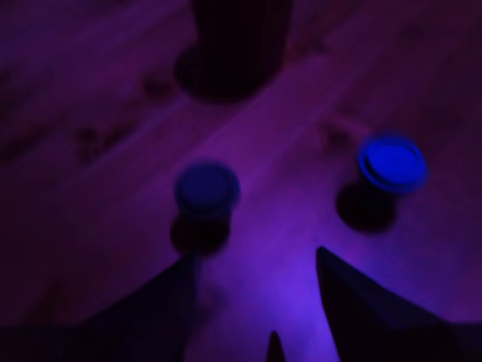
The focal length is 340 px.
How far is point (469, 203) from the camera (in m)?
0.223
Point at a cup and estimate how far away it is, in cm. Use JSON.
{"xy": [237, 45], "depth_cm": 24.6}
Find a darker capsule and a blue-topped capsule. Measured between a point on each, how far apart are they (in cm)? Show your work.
Darker capsule: at (207, 189), depth ≈ 18.4 cm
Blue-topped capsule: at (392, 161), depth ≈ 19.3 cm
Difference in the image plane ≈ 10.5 cm
Depth difference = 19.3 - 18.4 = 0.9 cm
Total distance = √(difference in the image plane² + depth difference²) = √(10.5² + 0.9²) = 10.5 cm
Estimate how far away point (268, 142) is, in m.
0.253
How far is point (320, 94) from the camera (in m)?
0.279
